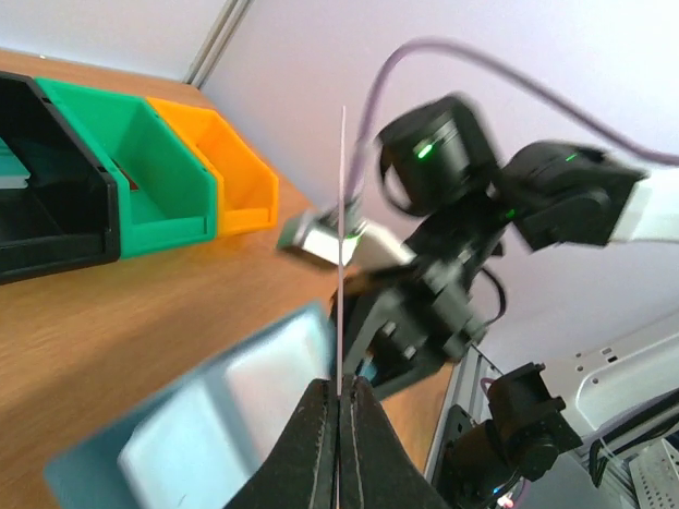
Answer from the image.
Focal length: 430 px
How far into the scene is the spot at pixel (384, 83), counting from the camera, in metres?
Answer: 0.711 m
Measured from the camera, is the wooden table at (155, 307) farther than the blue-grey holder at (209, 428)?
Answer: yes
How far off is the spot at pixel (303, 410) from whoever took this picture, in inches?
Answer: 3.0 in
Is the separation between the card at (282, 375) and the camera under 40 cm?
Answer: yes
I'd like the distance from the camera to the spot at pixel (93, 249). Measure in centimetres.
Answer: 34.2 cm
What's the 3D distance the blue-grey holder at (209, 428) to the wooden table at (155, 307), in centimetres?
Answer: 20.6 cm
